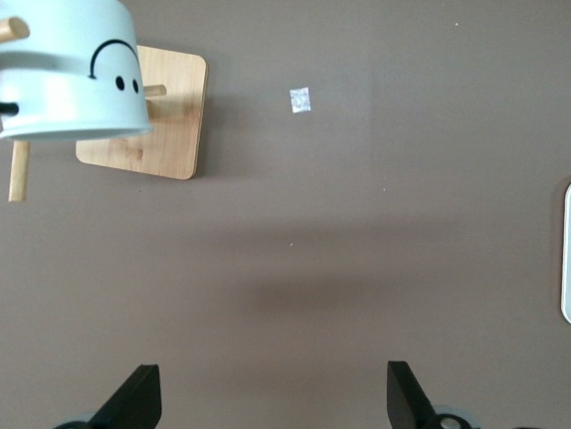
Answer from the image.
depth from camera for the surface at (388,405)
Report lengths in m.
Somewhere near 0.146m.

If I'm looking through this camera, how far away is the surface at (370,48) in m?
About 0.493m from the camera.

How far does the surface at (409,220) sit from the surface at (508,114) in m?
I get 0.186m.

